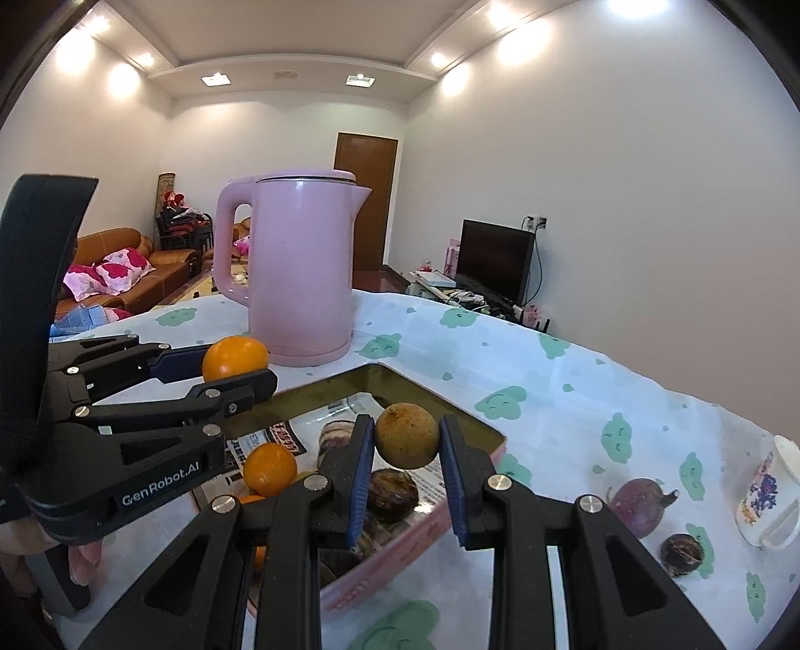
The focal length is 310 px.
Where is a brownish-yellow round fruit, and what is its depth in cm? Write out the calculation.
Pixel: (406, 436)
Edges: (407, 403), (407, 469)
Size in pixels = 469 - 403 = 66 px
Physical size ~ 2.5 cm
Depth = focal length * physical size / size in pixels = 310 * 2.5 / 66 = 11.7 cm
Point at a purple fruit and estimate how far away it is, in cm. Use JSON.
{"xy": [640, 502], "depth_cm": 15.1}
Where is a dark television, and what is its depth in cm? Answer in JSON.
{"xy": [495, 253], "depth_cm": 183.5}
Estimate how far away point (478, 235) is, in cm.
199.3
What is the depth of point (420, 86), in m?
2.922
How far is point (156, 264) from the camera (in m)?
2.364
